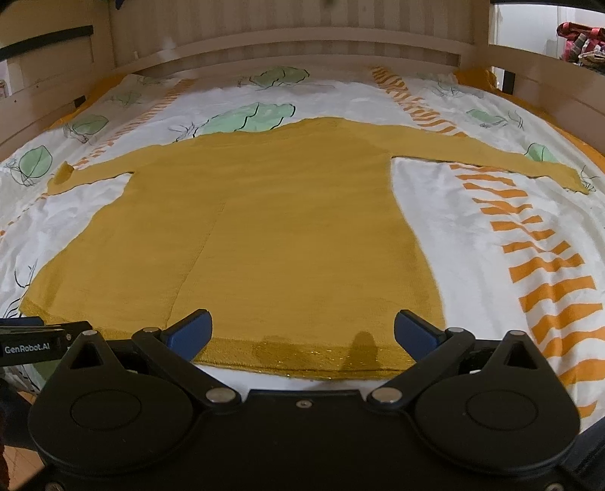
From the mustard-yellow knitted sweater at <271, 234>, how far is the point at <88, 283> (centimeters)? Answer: Looks like 20.5 cm.
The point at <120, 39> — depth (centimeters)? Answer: I'd say 98.3 cm.
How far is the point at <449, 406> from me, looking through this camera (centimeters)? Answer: The camera is 4.8 cm from the point at <449, 406>.
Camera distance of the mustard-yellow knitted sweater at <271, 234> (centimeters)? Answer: Depth: 26.8 cm.
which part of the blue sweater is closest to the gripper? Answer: It's mustard yellow, not blue; the bottom hem is closest.
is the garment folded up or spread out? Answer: It's spread out flat with both sleeves stretched out to the sides.
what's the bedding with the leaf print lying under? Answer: A mustard-yellow sweater
